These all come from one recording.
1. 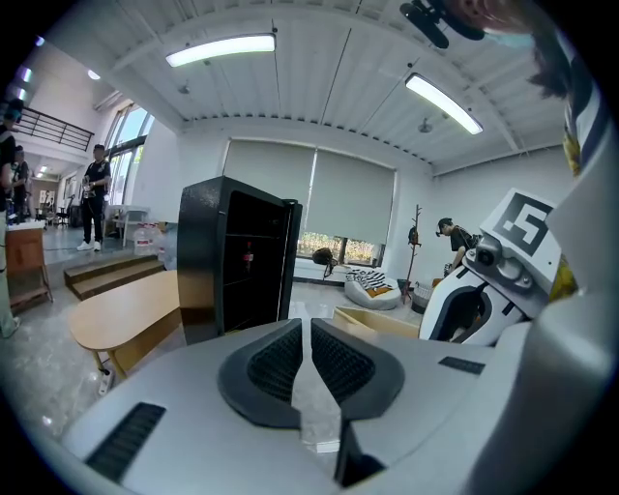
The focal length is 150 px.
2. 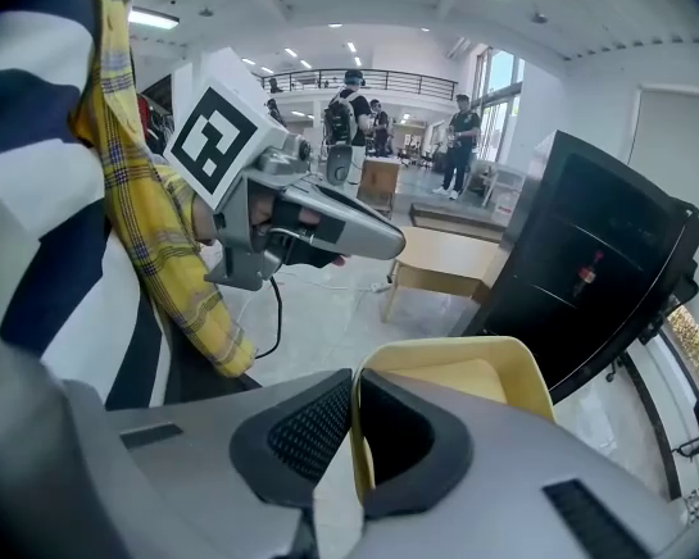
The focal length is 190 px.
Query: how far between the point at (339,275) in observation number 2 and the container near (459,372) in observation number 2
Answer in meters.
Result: 1.17 m
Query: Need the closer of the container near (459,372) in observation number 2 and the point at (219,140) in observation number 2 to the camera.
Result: The point at (219,140) in observation number 2
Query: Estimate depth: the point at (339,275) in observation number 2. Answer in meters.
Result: 1.28 m
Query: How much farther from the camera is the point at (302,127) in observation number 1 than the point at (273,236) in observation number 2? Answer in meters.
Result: 1.95 m
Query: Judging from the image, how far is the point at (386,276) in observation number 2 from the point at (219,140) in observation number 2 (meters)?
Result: 1.24 m
